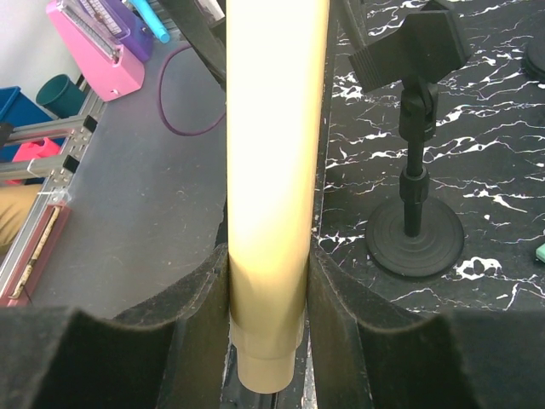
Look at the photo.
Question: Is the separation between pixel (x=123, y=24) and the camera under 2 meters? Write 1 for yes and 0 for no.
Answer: 1

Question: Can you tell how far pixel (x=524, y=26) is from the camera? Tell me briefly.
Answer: It's about 0.481 meters away.

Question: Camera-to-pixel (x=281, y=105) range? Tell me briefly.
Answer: Roughly 0.103 meters from the viewpoint.

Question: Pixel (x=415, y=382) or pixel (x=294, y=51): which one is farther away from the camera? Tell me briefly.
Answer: Pixel (x=294, y=51) is further.

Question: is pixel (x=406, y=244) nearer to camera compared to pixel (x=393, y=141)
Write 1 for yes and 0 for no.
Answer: 1

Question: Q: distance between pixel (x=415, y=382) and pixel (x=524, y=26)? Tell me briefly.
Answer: About 0.628 meters apart.

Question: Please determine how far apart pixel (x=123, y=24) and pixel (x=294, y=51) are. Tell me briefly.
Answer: Looks like 0.839 meters.

